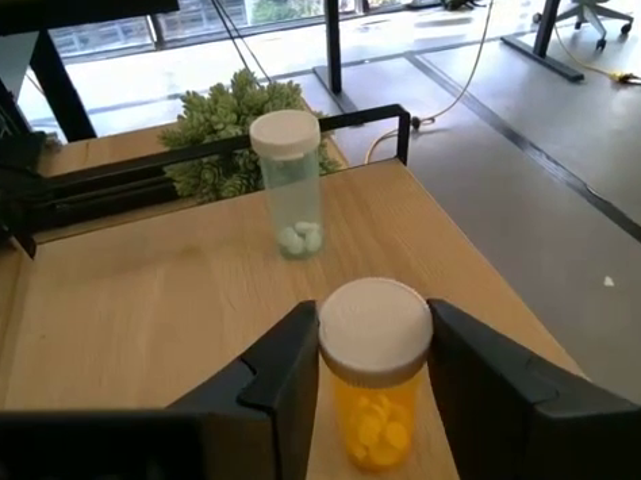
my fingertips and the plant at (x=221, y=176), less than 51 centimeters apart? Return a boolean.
true
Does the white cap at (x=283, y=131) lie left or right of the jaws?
left
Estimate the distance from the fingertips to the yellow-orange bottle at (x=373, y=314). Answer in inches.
0.3 inches
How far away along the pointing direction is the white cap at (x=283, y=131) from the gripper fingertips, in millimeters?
73 millimeters
